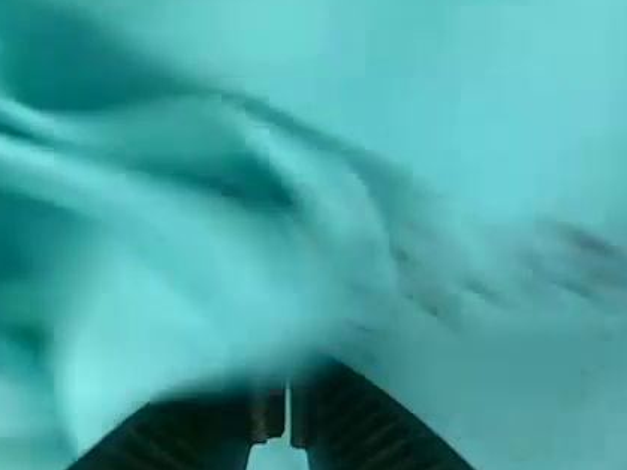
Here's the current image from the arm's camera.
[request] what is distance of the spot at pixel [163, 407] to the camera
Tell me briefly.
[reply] About 10.9 centimeters.
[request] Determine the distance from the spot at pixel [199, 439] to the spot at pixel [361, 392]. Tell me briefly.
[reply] Straight line: 2.8 centimeters.
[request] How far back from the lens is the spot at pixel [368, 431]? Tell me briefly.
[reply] Looks like 10.4 centimeters.
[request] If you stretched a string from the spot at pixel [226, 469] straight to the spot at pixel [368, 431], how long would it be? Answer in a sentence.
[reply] I get 2.2 centimeters.
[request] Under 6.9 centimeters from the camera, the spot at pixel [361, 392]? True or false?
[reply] False
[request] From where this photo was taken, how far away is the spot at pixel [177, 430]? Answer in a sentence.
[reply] I'd say 10.4 centimeters.
